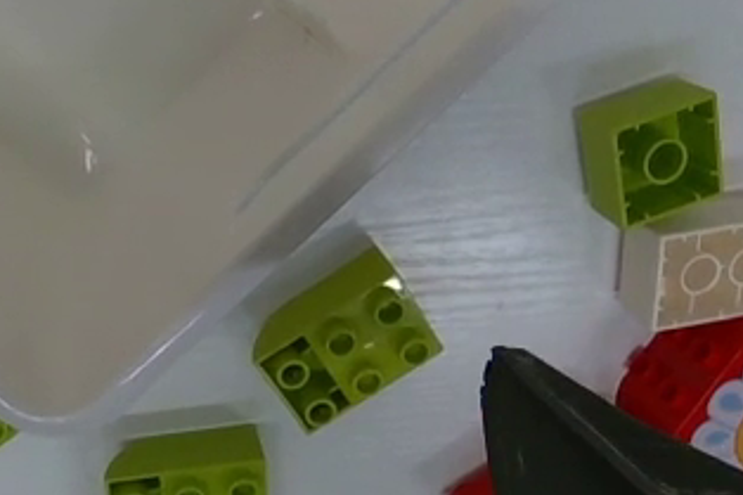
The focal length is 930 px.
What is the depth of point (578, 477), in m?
0.103
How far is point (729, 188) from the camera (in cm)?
28.8
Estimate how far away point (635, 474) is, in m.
0.090
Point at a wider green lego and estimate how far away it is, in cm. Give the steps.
Location: (351, 335)
Opposite edges: (273, 385), (411, 297)
Apparent size = √((411 − 273)² + (385 − 297)²) = 164 px
Real size ≈ 4.5 cm
Depth = focal length × real size ÷ apparent size = 930 × 4.5 ÷ 164 = 25.5 cm
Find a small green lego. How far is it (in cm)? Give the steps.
Location: (651, 148)
Opposite edges: (584, 165), (718, 138)
Apparent size = √((718 − 584)² + (165 − 138)²) = 137 px
Real size ≈ 3.6 cm
Depth = focal length × real size ÷ apparent size = 930 × 3.6 ÷ 137 = 24.4 cm
